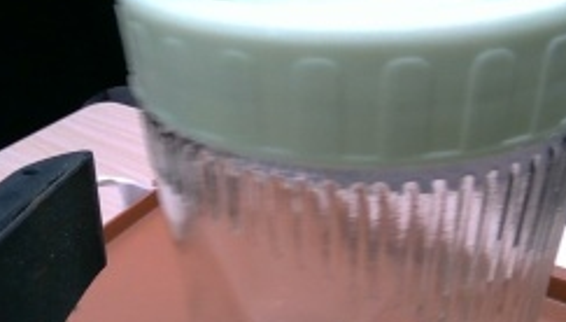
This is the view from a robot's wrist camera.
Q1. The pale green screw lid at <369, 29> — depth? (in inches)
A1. about 2.2 in

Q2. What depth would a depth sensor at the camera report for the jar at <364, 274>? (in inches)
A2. about 3.0 in

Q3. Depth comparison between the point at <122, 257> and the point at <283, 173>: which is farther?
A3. the point at <122, 257>

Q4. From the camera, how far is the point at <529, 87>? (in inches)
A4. about 2.4 in

